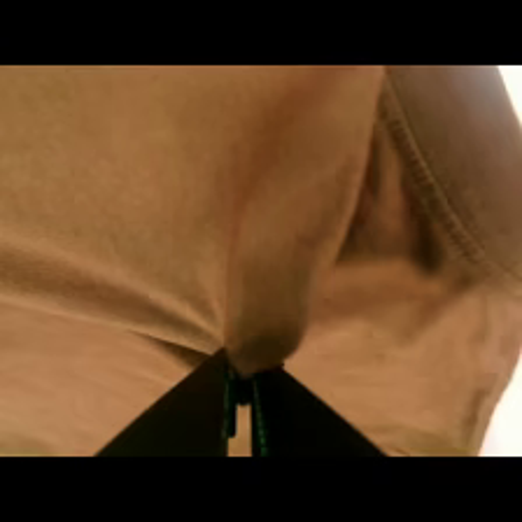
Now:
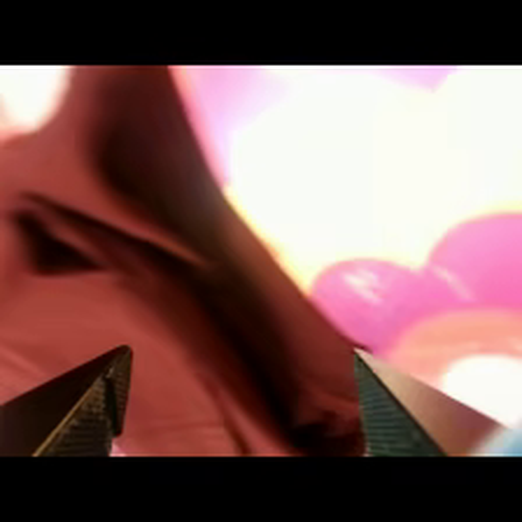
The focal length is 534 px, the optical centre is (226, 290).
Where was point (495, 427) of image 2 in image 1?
on the gripper
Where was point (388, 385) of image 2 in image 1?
on the gripper
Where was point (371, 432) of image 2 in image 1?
on the gripper
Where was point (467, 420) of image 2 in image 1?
on the gripper
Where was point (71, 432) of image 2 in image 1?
on the gripper
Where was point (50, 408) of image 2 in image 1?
on the gripper
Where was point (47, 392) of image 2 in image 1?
on the gripper
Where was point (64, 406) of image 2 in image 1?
on the gripper
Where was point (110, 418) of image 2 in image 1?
on the gripper
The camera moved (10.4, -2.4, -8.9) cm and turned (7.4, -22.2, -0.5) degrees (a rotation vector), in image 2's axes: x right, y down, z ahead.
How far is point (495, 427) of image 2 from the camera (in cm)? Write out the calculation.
Match in image 1: it moves with the camera, so can't triangulate
Estimated depth ≈ 11.2 cm
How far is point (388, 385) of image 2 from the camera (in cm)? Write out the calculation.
Match in image 1: it moves with the camera, so can't triangulate
Estimated depth ≈ 13.6 cm
